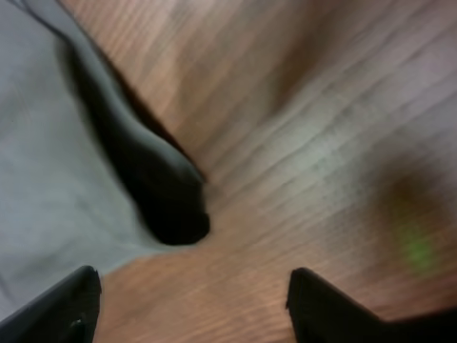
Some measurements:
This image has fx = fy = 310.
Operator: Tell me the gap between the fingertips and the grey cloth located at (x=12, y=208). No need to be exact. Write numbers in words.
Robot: Fifteen centimetres
